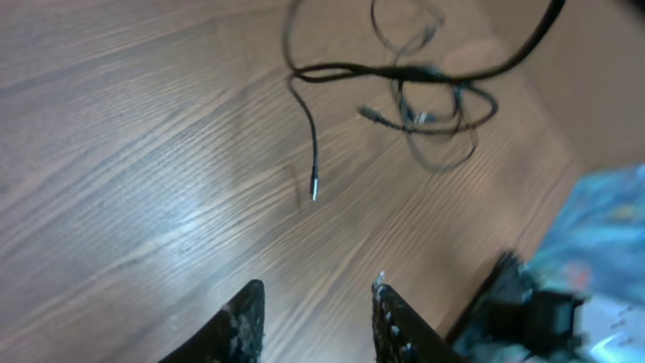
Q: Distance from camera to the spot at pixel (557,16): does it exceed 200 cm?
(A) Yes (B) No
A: (B)
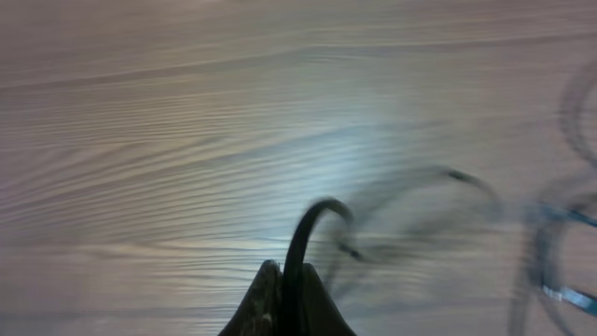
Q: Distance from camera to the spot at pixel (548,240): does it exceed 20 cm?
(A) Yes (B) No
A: (A)
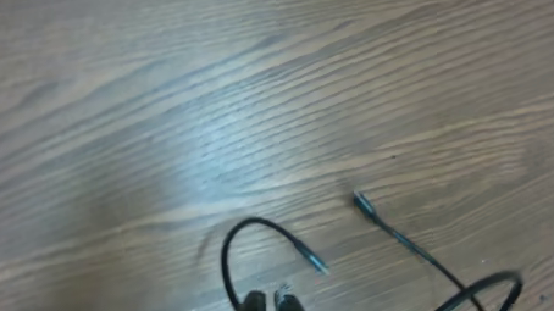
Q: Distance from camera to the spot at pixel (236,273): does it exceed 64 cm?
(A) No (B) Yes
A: (A)
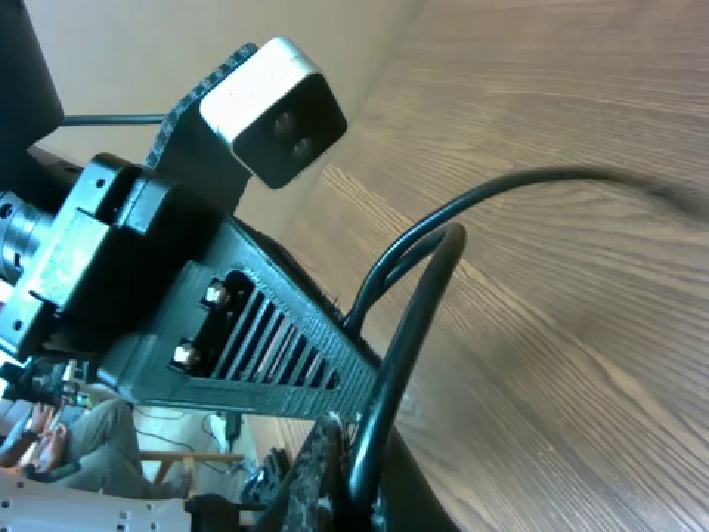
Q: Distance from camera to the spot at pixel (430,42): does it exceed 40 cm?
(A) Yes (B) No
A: (A)
